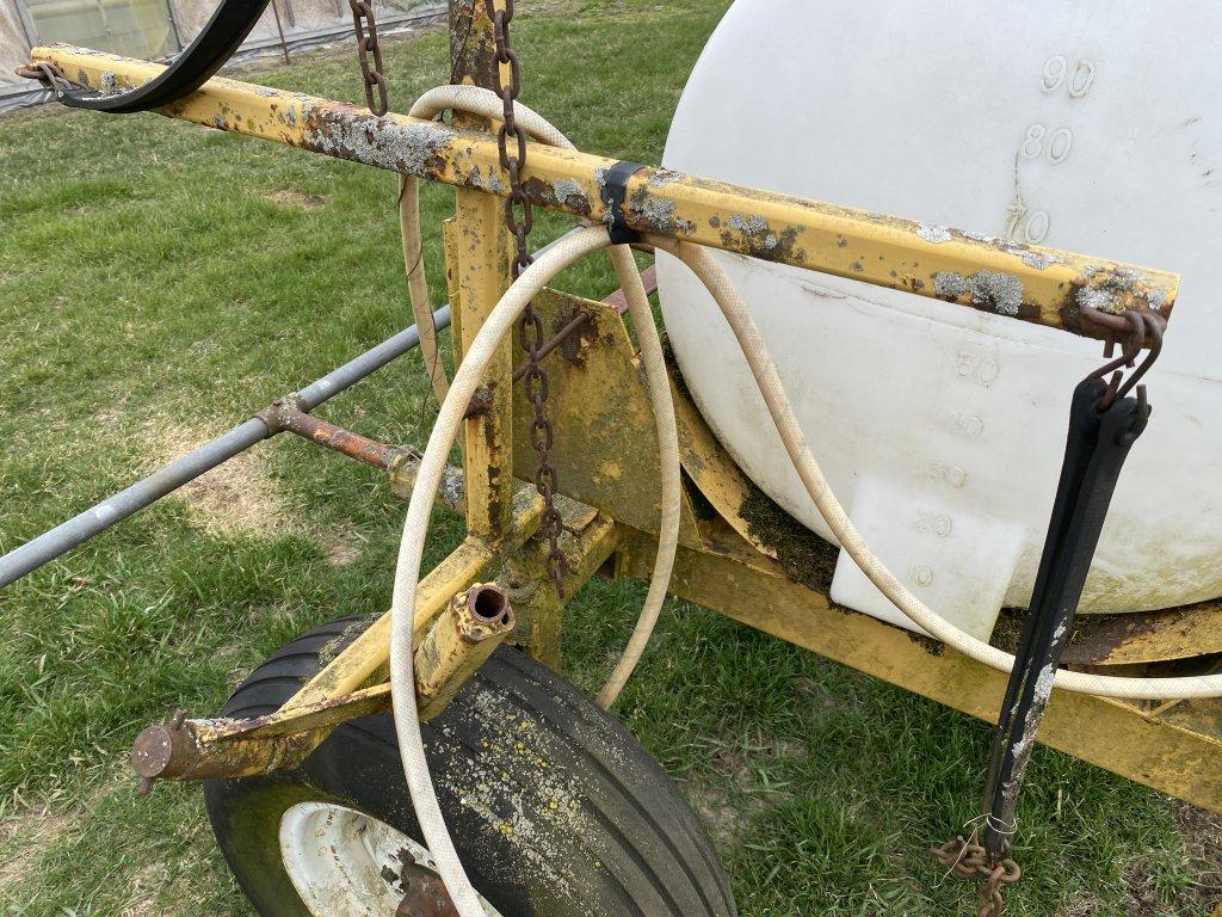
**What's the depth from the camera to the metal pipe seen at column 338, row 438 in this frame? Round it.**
about 1.80 m

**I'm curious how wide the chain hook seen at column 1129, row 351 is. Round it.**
about 0.04 m

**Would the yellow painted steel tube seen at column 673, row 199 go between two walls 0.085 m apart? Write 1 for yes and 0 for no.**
1

